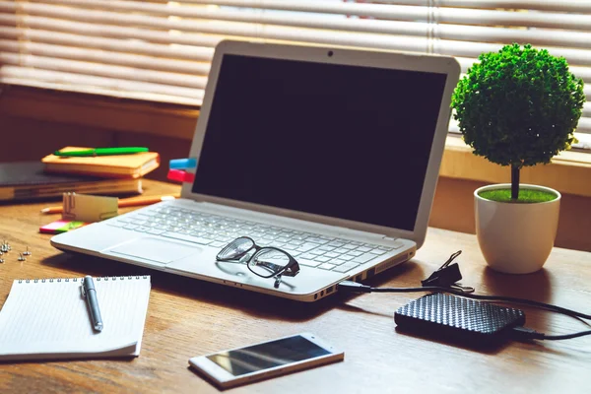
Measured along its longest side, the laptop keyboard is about thirty-six centimetres.
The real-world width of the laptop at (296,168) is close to thirty-two centimetres.
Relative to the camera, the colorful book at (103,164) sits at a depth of one hundred seventy-six centimetres.
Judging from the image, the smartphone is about fourteen centimetres long.
